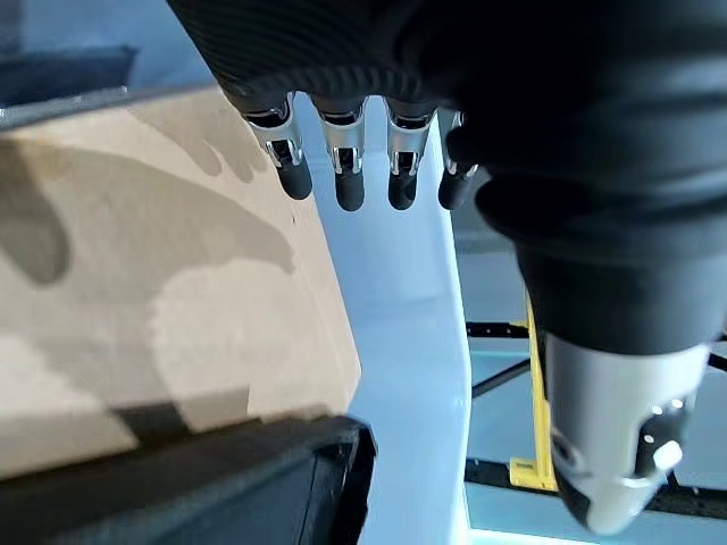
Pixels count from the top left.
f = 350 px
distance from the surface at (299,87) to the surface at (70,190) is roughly 67 mm
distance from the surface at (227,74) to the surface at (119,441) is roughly 104 mm
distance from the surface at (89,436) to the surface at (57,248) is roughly 51 mm
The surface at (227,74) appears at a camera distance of 81 mm.
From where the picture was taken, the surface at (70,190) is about 94 mm away.
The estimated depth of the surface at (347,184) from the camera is 155 mm.
